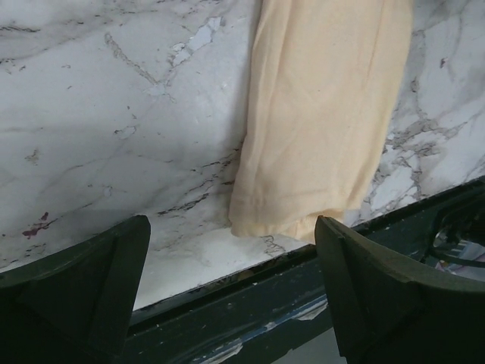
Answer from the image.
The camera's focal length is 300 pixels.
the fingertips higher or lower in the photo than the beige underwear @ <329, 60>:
lower
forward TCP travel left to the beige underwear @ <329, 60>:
70 millimeters
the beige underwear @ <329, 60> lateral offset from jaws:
right: 51 millimeters
